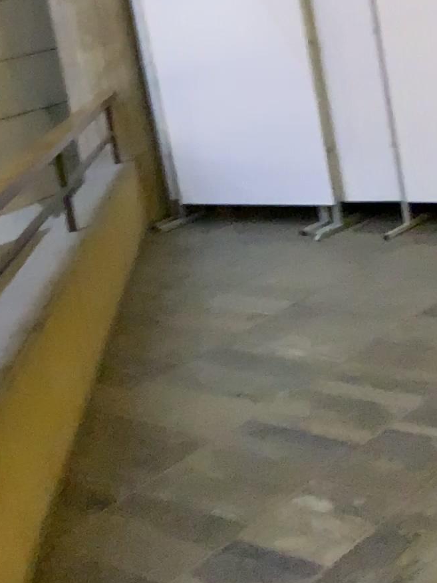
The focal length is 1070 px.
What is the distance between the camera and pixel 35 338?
3508mm

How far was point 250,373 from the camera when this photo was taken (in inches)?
159

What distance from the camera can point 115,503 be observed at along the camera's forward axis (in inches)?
127

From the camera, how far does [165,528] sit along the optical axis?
120 inches

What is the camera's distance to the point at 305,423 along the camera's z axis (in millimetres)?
3560

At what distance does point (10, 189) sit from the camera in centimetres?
373

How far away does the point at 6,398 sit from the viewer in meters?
3.04
